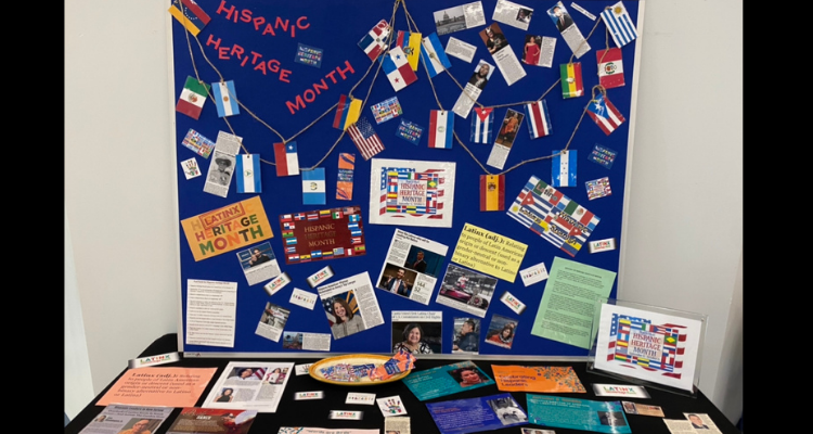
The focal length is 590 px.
Tell me the distance between the camera and the blue flyer @ (447,380). No need to be exact. Say it as you would aloud.
One hundred sixty-one centimetres
I'd like the distance from the camera to the spot at pixel (172,235). No need to be exact. Say it as you would aloud.
One hundred seventy-four centimetres
Tell me the distance from the viewpoint to the photograph of person @ (417,336). No need to be exact. Say it as you would aloud.
One hundred seventy-one centimetres
What's the straight distance from the blue flyer @ (447,380) over to the white paper handout @ (252,385)? No need to be exact. Say it as you would aloud.
Fifty-two centimetres
